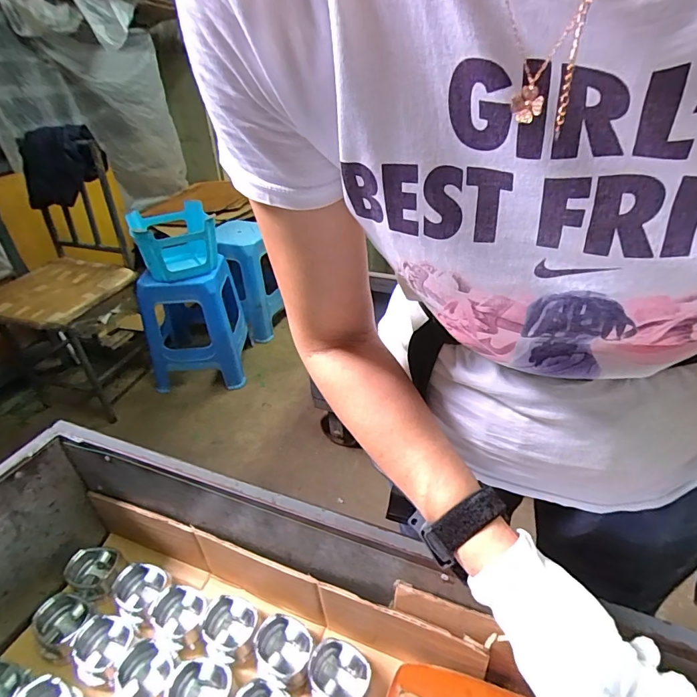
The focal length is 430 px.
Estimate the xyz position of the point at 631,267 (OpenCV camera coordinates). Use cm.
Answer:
(12.6, -3.6, 19.1)

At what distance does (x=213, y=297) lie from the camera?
1534 mm

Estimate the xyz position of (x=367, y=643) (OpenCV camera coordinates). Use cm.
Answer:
(2.6, 39.5, 57.6)

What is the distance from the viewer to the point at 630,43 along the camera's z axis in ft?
0.446

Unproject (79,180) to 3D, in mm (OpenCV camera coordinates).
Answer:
(-941, -586, 1501)

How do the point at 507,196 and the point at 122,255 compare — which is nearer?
the point at 507,196

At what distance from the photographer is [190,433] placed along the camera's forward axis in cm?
149.8

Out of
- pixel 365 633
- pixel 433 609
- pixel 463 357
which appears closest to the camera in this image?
pixel 463 357

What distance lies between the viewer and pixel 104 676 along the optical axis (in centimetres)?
54.3

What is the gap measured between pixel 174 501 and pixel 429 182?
0.577 metres

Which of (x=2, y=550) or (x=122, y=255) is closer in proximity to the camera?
(x=2, y=550)

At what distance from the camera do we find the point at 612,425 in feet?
0.987

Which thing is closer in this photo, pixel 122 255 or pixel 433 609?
pixel 433 609

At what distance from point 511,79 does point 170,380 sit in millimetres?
1677

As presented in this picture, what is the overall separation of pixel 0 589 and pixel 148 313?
115.8 centimetres

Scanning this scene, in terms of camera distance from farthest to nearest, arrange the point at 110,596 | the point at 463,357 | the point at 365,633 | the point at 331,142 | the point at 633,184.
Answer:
the point at 110,596
the point at 365,633
the point at 463,357
the point at 331,142
the point at 633,184

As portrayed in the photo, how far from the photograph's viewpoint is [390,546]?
1.529 feet

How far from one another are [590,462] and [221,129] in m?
0.337

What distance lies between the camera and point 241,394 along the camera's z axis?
1674mm

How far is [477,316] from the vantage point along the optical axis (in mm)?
248

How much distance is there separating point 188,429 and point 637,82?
1.565 m

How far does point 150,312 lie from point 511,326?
1604 millimetres

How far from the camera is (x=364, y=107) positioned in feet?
0.642
